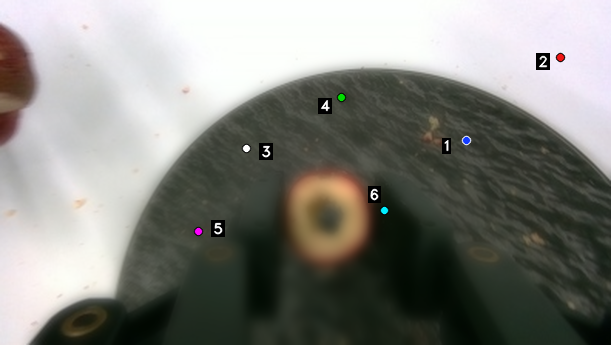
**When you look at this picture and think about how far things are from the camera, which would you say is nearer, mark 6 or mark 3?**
Mark 6

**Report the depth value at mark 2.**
16.0 cm

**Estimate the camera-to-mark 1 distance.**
14.1 cm

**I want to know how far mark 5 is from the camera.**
15.8 cm

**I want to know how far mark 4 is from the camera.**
15.6 cm

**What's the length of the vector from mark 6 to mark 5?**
10.0 cm

